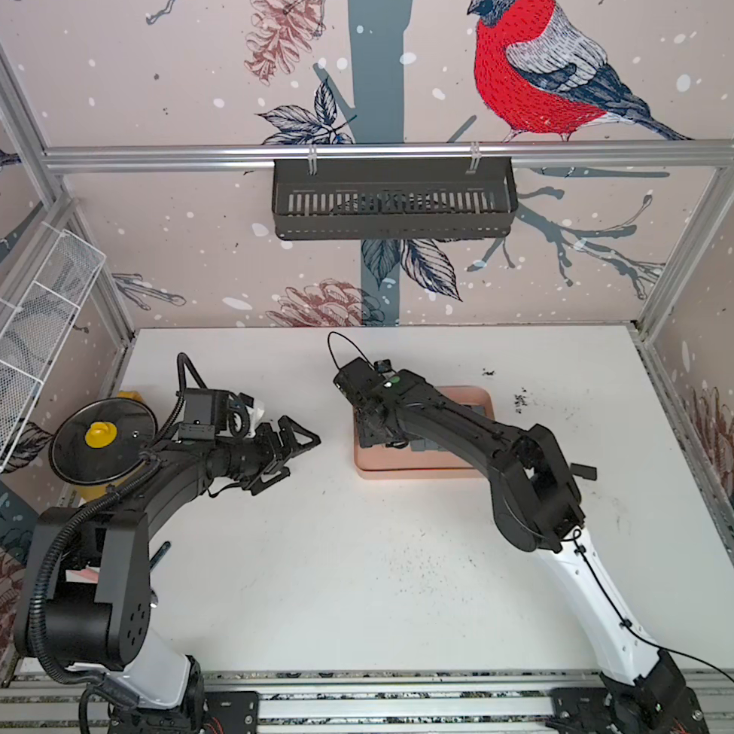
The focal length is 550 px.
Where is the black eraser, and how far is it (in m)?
(581, 470), 1.002 m
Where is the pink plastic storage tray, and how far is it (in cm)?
(393, 461), 100.2 cm
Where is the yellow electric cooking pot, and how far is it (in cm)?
(97, 443), 88.5 cm
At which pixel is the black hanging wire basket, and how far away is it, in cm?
(334, 203), 107.6 cm
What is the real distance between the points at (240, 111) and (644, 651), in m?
0.97
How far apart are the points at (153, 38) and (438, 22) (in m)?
0.43
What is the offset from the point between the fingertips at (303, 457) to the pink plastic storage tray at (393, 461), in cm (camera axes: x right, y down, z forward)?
15.5, 2.3, 9.7
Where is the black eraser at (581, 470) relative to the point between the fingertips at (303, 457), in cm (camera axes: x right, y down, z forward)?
49.9, 3.9, 9.7
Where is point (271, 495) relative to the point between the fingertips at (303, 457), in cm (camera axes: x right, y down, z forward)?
-5.2, 6.1, -1.3
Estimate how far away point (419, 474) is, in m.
1.00
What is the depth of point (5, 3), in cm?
77.7
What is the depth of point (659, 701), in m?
0.65
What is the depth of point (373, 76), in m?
0.88
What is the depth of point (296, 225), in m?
0.93
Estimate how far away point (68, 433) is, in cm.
92.9
